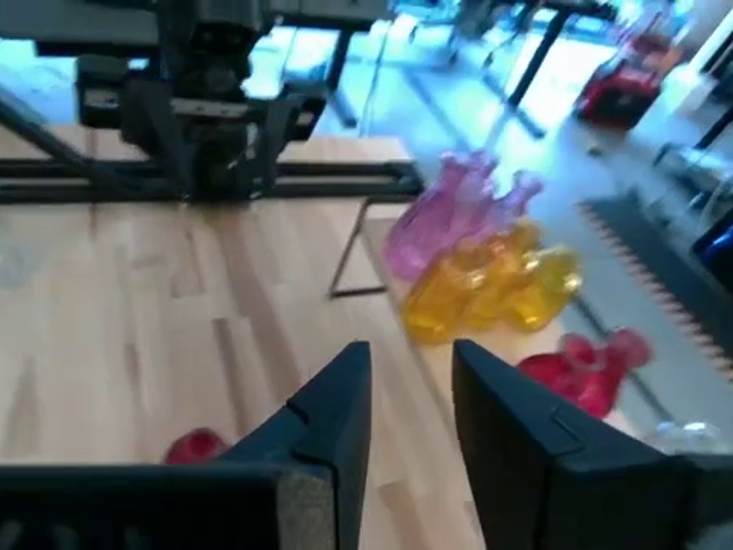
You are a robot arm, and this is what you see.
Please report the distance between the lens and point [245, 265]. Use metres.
~0.701 m
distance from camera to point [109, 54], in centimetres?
~92.0 cm
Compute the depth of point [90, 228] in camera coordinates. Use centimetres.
~66.8 cm
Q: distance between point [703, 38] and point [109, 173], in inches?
~182.3 in
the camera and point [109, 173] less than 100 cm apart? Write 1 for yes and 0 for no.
1
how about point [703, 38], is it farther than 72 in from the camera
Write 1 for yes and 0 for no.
1
